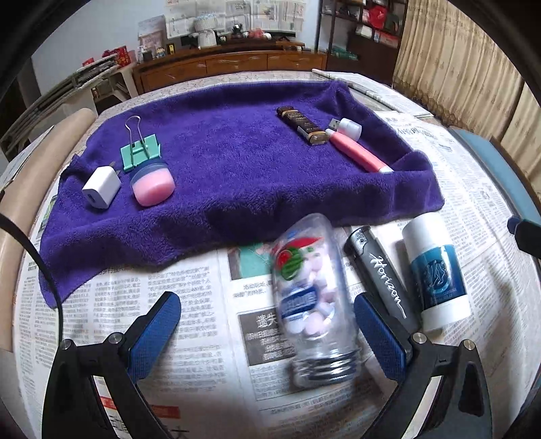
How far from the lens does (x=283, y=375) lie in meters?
0.091

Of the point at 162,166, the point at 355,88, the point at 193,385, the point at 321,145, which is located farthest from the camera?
the point at 355,88

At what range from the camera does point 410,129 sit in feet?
0.794

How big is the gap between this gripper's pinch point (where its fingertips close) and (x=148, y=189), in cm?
11.2

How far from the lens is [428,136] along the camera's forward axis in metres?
0.240

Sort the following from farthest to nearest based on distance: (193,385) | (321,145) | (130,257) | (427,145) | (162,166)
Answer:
(427,145) > (321,145) > (162,166) > (130,257) > (193,385)

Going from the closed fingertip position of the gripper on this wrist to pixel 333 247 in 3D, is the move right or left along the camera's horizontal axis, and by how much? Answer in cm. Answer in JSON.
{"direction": "right", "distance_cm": 3.3}

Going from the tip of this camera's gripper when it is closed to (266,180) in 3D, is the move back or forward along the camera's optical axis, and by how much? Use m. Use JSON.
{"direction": "forward", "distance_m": 0.029}

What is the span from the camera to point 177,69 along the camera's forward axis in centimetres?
126.7

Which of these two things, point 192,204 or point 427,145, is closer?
point 192,204

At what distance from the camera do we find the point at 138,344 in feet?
0.204

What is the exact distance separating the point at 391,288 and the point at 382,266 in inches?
0.57

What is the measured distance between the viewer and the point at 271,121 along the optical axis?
213 millimetres

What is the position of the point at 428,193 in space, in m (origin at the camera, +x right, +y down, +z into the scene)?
(0.142, -0.036, 0.140)

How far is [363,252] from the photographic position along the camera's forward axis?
0.119m

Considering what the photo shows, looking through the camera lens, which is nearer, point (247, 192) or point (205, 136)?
point (247, 192)

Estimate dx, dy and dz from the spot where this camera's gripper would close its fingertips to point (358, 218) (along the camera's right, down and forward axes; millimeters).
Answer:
(65, -46, 6)

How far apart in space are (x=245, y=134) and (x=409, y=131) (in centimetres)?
25.6

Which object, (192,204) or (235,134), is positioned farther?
(235,134)

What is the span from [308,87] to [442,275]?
0.272 metres

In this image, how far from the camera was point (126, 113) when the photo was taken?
0.196m

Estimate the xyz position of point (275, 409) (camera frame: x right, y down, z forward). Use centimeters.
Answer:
(0.5, 9.2, 8.0)

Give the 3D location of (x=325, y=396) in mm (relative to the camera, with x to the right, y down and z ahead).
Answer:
(31, 87, 84)

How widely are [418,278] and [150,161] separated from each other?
216mm

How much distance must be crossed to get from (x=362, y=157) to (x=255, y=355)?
0.581 feet

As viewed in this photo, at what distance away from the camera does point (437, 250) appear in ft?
0.319

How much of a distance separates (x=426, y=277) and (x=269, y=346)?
103 millimetres
